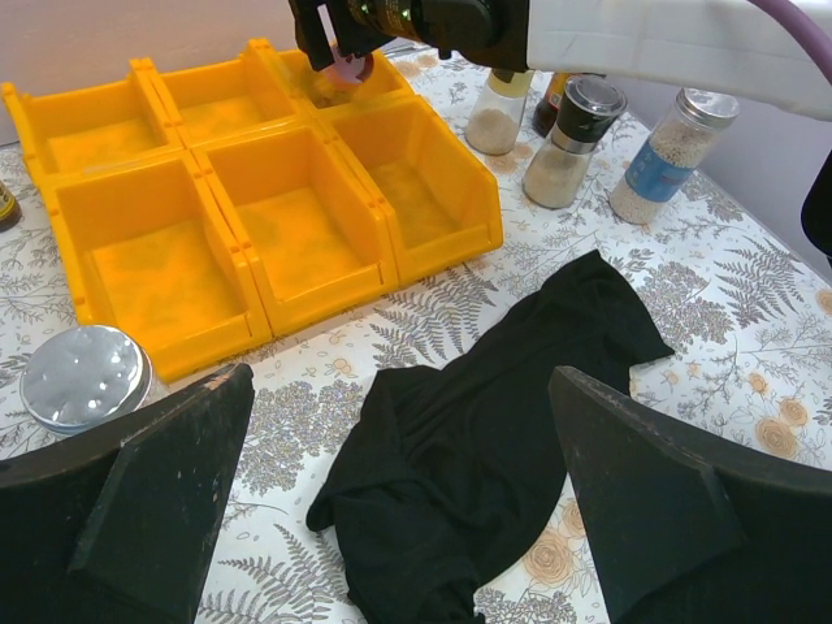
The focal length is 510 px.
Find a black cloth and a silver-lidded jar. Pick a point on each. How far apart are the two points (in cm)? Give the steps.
Black cloth: pixel (440, 490), depth ≈ 36.5 cm
Silver-lidded jar: pixel (87, 377), depth ≈ 25.3 cm
Offset in the image plane ≈ 20.7 cm
Depth offset = 36.5 - 25.3 = 11.2 cm
Total distance = √(offset in the image plane² + depth offset²) = √(20.7² + 11.2²) = 23.5 cm
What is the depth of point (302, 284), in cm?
47.4
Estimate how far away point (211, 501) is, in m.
0.120
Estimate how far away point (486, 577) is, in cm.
36.2
